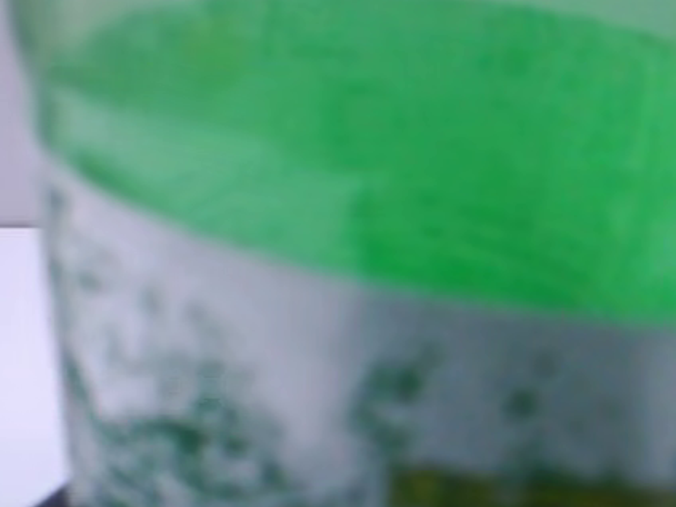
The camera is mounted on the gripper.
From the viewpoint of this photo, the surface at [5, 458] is 24.0cm away.
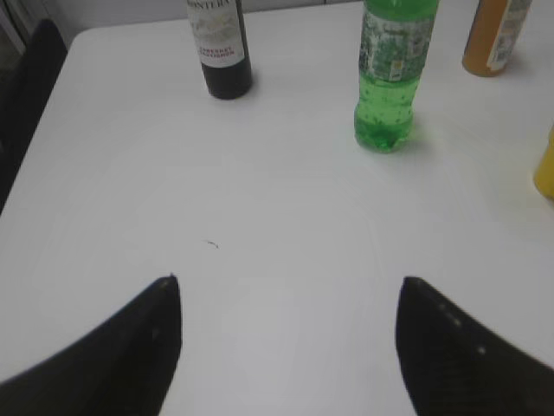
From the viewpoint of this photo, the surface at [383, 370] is 33.1cm away.
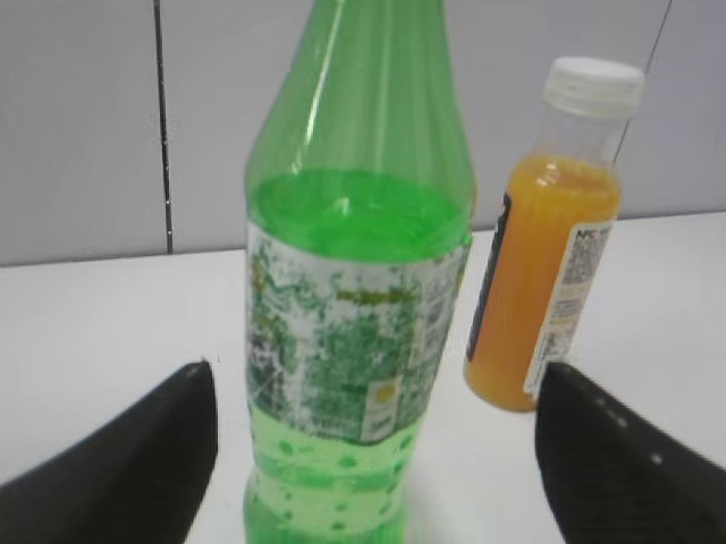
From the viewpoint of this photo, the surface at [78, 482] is 7.3cm away.
